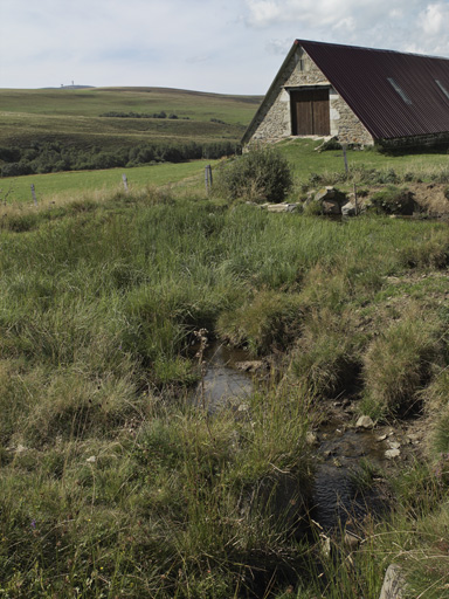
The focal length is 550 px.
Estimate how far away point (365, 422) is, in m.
6.25
